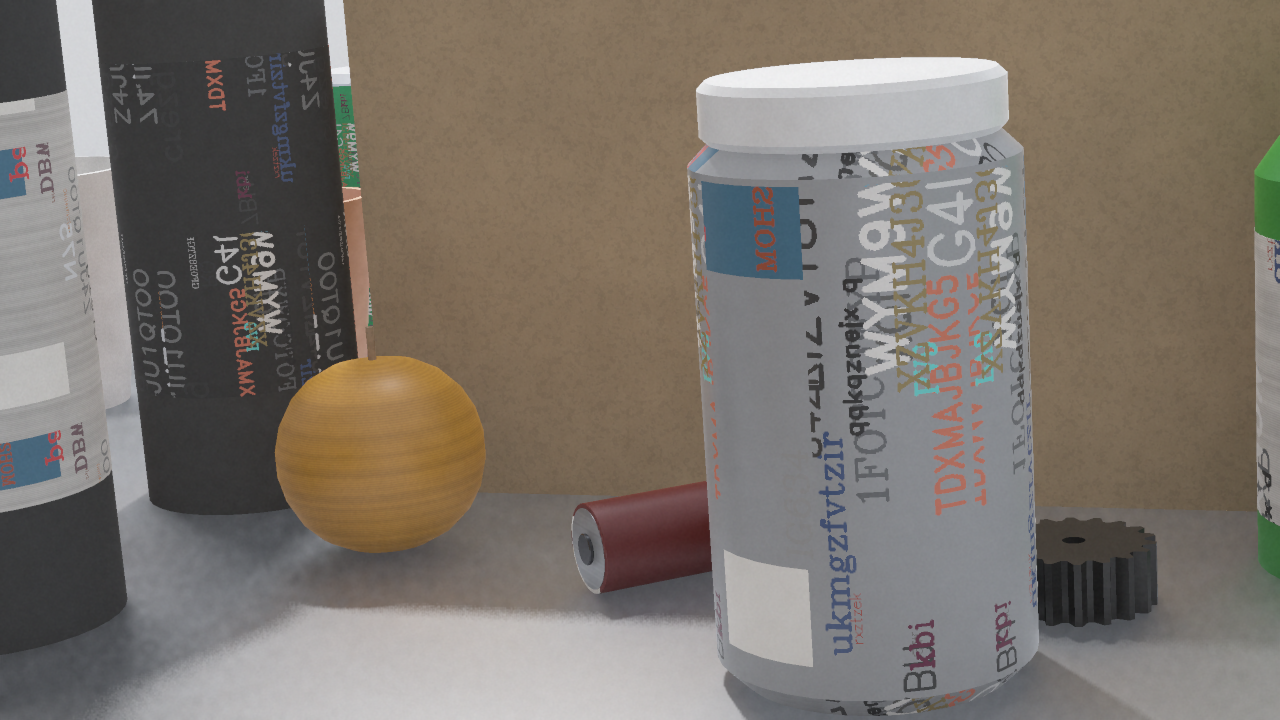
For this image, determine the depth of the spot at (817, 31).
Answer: Roughly 68.2 cm
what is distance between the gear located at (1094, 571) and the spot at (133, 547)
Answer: Roughly 31.0 cm
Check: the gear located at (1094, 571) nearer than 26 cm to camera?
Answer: Nope
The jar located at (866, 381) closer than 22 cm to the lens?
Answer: Nope
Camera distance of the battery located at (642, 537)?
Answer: Roughly 62.7 cm
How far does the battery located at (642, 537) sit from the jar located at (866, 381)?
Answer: Roughly 13.8 cm
